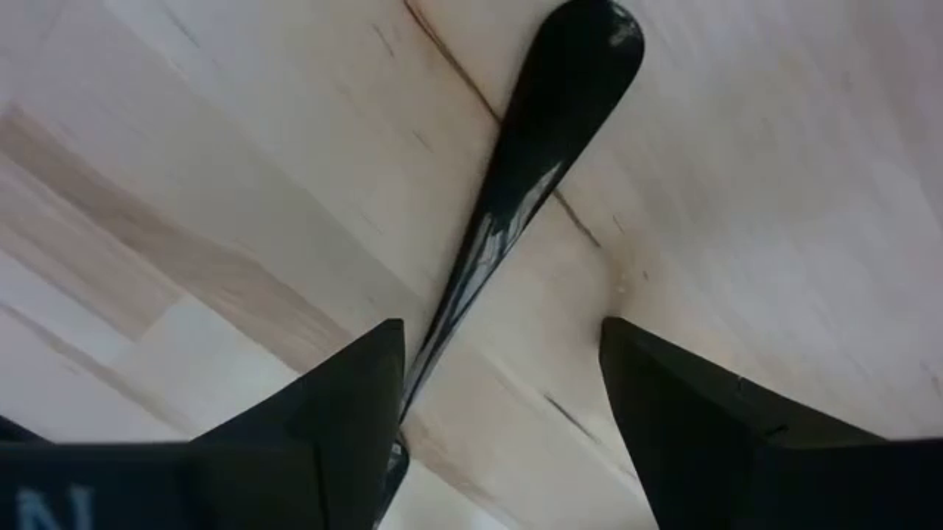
Input: What two moves in the plane at right angles to the fingers would put the TCP in line with the single black utensil at <532, 140>? [millimeters]
Output: Move the gripper 0 mm to the right and 46 mm up.
